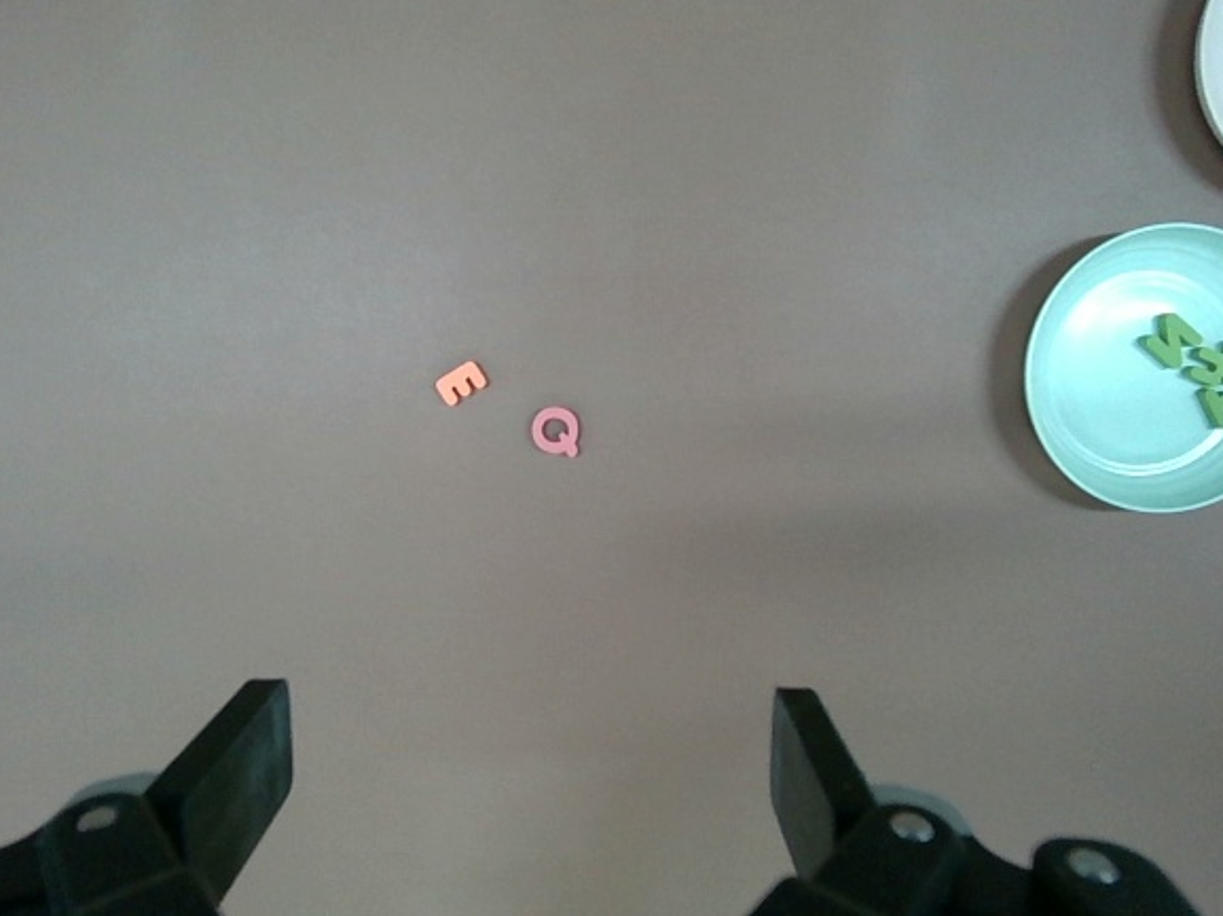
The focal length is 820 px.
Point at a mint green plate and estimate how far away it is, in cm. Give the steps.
Location: (1124, 428)
Endpoints: (1139, 229), (1139, 510)
Size in pixels = 510 - 229 = 281 px
Physical size ~ 19.3 cm
Depth = focal length * physical size / size in pixels = 820 * 19.3 / 281 = 56.3 cm
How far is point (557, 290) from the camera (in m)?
0.576
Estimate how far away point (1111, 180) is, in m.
0.571
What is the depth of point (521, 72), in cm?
56.3
